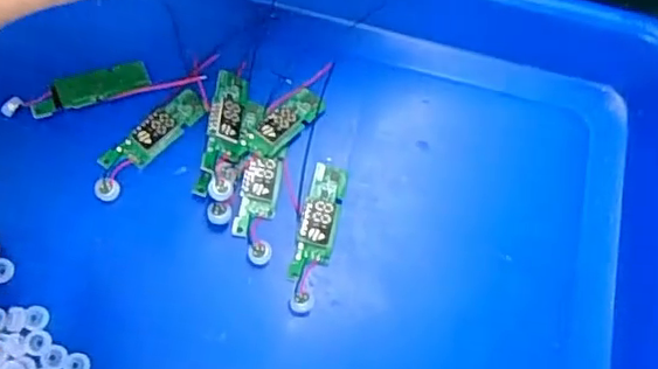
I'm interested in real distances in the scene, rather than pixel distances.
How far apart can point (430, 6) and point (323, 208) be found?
0.092 metres

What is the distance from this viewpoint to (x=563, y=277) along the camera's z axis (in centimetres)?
25.0

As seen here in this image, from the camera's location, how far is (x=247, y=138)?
23.9 cm

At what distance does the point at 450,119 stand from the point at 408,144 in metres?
0.020

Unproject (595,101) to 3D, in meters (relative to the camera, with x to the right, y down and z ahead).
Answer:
(0.105, -0.033, 0.264)

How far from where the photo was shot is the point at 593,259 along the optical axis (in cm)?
25.1

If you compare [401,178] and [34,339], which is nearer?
[34,339]

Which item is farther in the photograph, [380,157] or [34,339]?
[380,157]

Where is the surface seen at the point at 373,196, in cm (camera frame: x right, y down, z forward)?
(1.6, 0.4, 24.0)

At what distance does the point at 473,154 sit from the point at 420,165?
0.023 m

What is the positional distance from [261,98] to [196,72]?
26 millimetres

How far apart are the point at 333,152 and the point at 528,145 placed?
0.248 ft

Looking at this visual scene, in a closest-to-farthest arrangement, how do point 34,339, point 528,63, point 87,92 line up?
point 34,339, point 87,92, point 528,63

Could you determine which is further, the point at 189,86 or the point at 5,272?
the point at 189,86

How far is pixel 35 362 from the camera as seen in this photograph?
210 mm

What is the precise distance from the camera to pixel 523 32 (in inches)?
10.19

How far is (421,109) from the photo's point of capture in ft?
0.844

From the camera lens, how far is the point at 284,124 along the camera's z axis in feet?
0.791

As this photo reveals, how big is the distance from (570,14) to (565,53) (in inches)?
0.62

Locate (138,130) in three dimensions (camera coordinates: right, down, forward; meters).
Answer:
(-0.068, -0.020, 0.238)

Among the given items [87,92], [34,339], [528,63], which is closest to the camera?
[34,339]

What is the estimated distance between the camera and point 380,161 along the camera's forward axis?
0.247 m

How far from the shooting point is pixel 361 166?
0.245 m
